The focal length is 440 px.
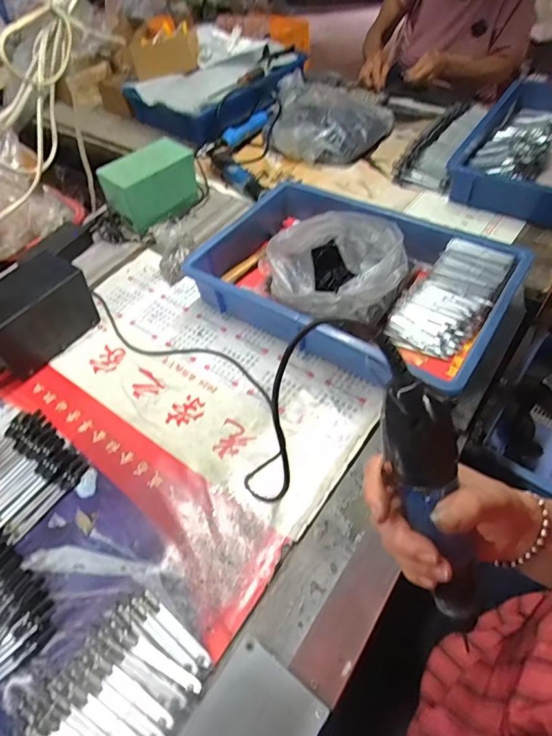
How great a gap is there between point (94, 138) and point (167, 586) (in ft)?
3.59

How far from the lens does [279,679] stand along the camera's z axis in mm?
393

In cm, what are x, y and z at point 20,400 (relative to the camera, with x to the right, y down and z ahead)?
(-36.0, 4.6, 61.5)

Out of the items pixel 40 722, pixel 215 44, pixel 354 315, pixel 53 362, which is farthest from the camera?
pixel 215 44

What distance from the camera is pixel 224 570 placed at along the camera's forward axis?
0.46m

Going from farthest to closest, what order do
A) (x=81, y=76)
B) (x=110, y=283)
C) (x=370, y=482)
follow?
(x=81, y=76) > (x=110, y=283) > (x=370, y=482)

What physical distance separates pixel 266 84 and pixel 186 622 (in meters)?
1.03

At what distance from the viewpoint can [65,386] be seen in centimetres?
62.9

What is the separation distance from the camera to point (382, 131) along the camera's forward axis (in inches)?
38.38

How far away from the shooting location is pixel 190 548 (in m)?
0.48

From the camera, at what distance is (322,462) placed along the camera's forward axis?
1.725 ft

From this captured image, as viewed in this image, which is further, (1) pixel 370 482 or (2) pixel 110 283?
(2) pixel 110 283

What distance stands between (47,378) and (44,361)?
0.094 feet

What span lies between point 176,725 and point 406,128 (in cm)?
113.2

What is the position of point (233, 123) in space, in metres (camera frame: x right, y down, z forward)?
(-0.098, -0.560, 1.001)

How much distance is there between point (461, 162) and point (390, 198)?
143 millimetres

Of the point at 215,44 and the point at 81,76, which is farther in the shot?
the point at 81,76

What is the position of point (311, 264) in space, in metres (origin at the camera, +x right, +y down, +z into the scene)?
(0.054, -0.158, 0.664)

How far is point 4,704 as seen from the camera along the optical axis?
0.41 metres

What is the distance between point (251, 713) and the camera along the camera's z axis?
14.96 inches

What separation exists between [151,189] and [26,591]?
642mm

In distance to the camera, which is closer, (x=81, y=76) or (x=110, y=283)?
(x=110, y=283)

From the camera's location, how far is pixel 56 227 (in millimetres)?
820
